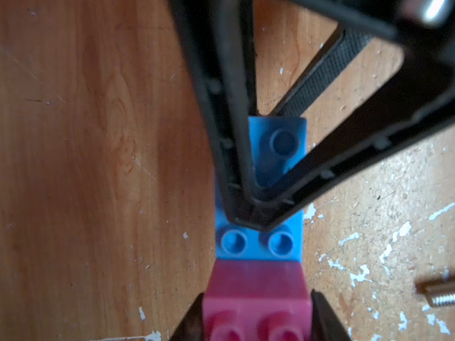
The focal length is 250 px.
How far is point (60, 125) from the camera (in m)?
0.163
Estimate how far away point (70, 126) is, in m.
0.163
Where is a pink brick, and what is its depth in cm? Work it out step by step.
Pixel: (256, 299)
Edges: (204, 325), (310, 325)
Apparent size = 310 - 204 = 106 px
True size ≈ 3.1 cm
Depth = focal length · true size / apparent size = 250 · 3.1 / 106 = 7.3 cm
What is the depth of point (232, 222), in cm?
8.1
